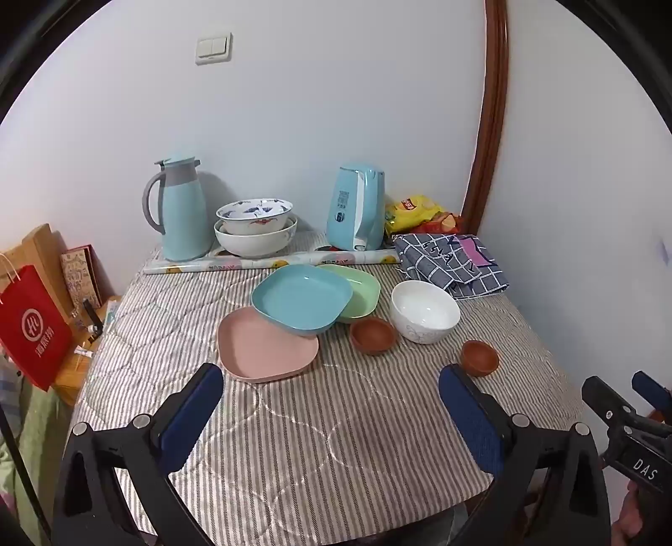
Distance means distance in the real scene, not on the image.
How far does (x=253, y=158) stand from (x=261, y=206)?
0.428 ft

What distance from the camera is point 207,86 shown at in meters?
0.422

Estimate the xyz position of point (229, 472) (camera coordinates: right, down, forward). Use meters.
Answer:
(-0.116, 0.203, 0.222)

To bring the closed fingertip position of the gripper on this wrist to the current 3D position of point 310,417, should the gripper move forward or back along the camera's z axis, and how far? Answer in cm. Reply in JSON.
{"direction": "forward", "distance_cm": 16.3}

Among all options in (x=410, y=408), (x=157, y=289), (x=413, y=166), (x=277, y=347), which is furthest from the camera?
(x=413, y=166)

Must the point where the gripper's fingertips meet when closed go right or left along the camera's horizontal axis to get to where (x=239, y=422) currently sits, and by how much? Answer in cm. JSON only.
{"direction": "left", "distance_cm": 11.4}

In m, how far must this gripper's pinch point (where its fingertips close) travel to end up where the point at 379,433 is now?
0.214

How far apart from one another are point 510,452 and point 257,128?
0.697 metres

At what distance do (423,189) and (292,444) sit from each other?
2.444ft

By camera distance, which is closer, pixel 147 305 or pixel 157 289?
pixel 147 305

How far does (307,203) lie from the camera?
67.6cm

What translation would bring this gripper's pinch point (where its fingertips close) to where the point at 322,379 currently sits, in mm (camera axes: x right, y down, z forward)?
(-13, 84, 211)

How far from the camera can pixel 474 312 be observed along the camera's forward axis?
1.595ft

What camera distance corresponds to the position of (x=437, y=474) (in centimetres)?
23.5

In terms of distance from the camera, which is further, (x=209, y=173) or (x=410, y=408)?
(x=209, y=173)

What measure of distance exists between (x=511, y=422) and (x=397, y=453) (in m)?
0.249

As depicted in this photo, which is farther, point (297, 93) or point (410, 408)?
point (297, 93)

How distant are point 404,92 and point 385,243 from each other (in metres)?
0.439

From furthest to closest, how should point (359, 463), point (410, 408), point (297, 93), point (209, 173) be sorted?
point (209, 173) > point (297, 93) > point (410, 408) > point (359, 463)

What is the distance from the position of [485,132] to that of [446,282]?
0.554 m

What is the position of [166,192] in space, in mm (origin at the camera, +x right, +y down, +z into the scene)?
(-356, -216, 444)

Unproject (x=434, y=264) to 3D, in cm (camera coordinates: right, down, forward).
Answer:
(20.9, -5.6, 49.7)

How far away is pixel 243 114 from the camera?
0.495m

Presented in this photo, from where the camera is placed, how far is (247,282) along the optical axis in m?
0.499

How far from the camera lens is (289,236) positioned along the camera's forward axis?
547 mm

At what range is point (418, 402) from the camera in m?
0.317

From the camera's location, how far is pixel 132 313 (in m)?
0.394
